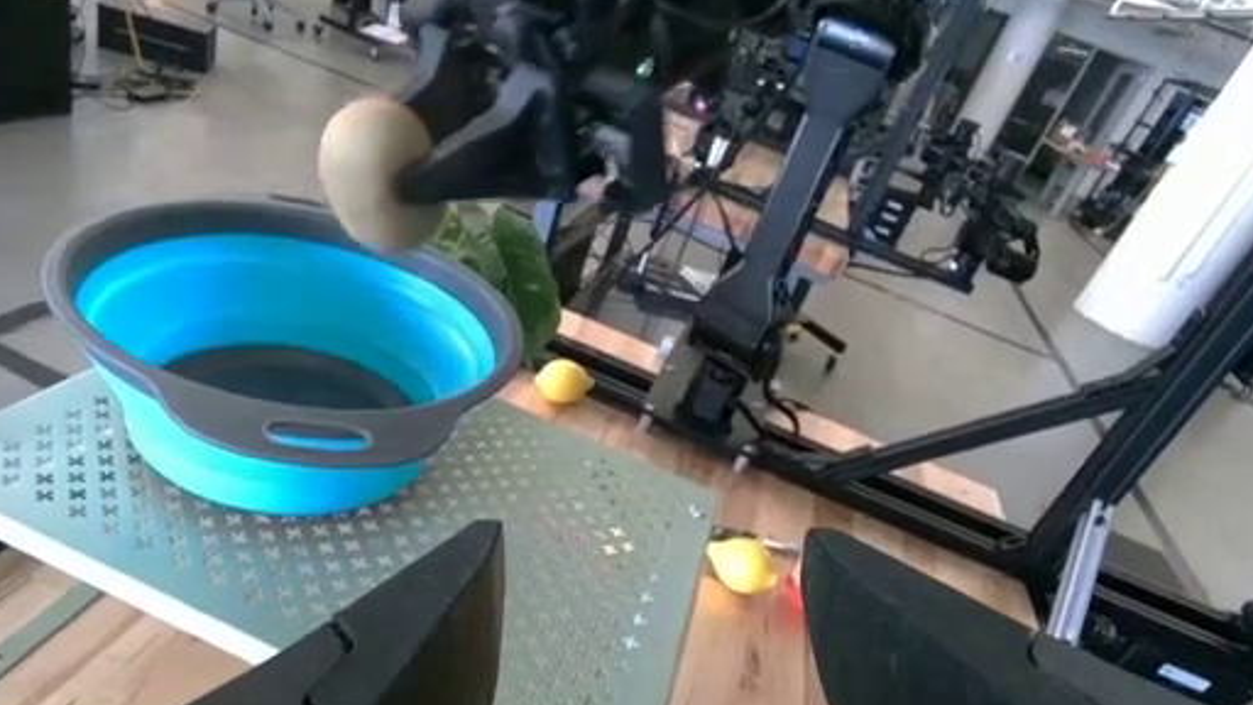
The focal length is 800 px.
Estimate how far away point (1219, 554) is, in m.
2.78
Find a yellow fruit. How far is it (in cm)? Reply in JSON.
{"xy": [566, 380], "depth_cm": 78.1}
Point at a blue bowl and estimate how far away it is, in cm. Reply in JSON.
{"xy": [299, 353], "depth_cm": 43.0}
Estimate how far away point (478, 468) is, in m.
0.42
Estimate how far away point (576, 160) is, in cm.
33.5
